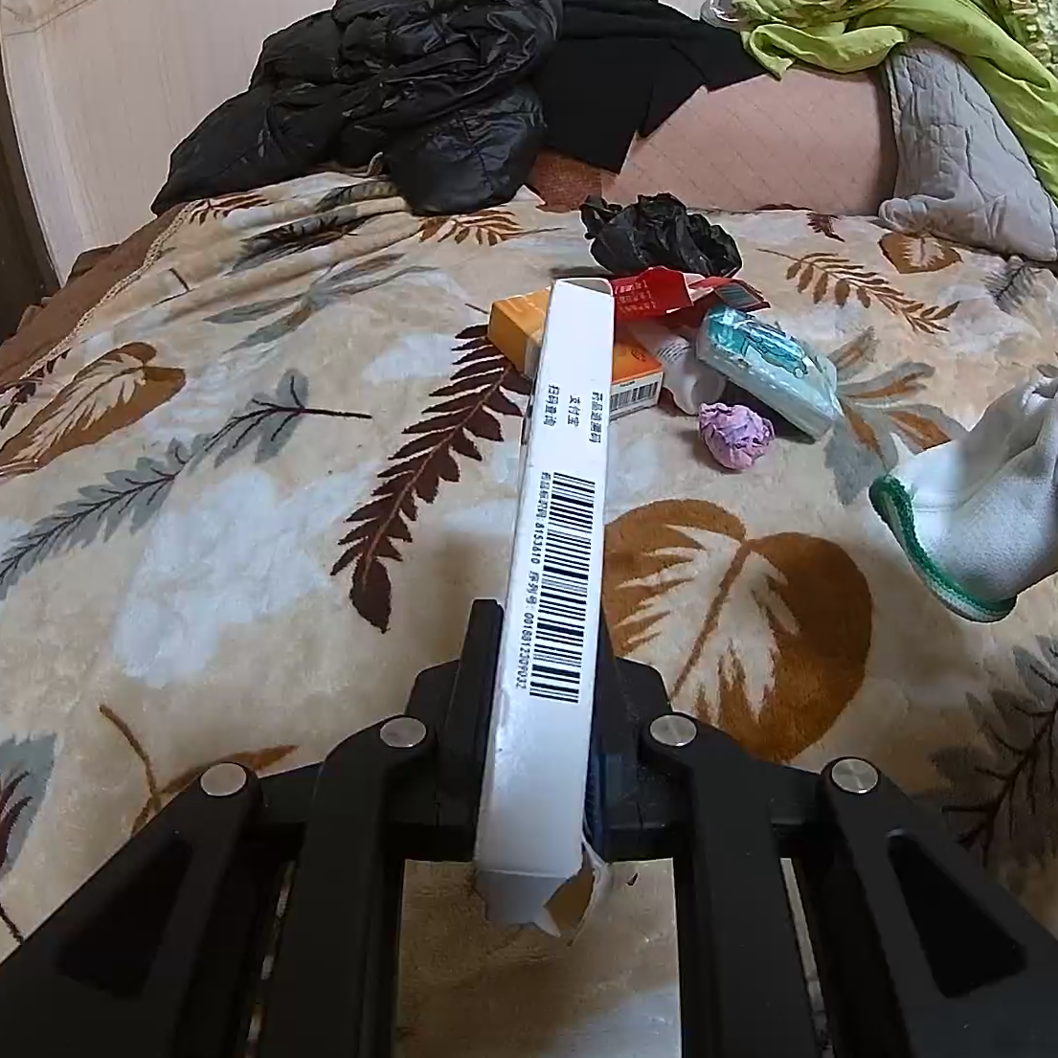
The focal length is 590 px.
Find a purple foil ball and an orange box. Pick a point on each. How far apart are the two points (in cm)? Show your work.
Purple foil ball: pixel (734, 434), depth ~ 23.8 cm
Orange box: pixel (517, 321), depth ~ 31.0 cm
Gap in the image plane ~ 11.4 cm
Depth gap = 31.0 - 23.8 = 7.2 cm
Total distance = sqrt(gap in the image plane**2 + depth gap**2) = sqrt(11.4**2 + 7.2**2) = 13.5 cm
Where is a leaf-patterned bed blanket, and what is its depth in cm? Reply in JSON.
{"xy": [251, 511], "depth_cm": 22.5}
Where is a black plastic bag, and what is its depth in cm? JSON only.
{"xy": [655, 231], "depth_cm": 34.6}
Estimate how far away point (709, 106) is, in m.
0.574
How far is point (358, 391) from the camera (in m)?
0.287
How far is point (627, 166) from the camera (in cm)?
60.2
